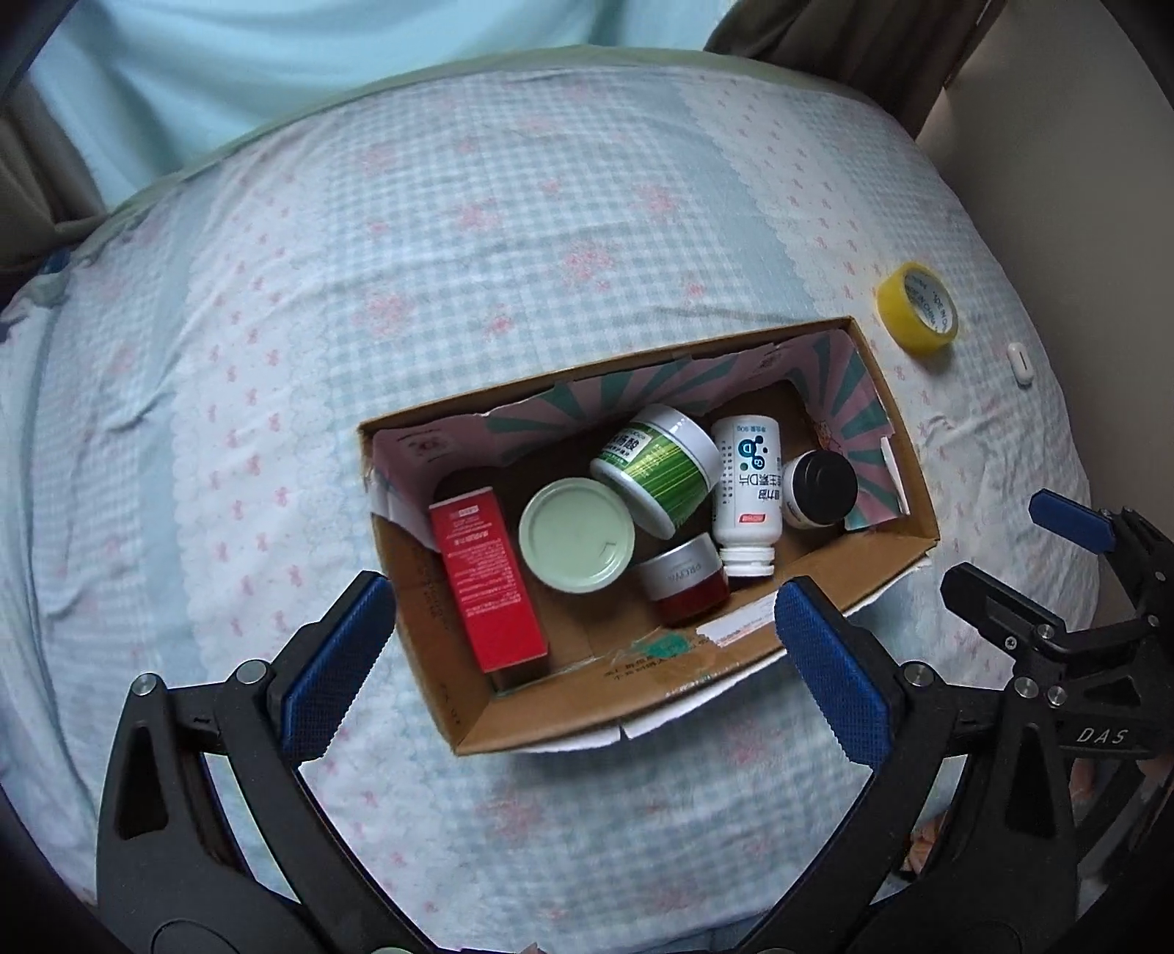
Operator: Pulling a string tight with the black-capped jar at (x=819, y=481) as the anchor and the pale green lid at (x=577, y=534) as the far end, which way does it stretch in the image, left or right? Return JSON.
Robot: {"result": "left"}
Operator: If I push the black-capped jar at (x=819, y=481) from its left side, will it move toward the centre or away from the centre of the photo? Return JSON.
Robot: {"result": "away from the centre"}
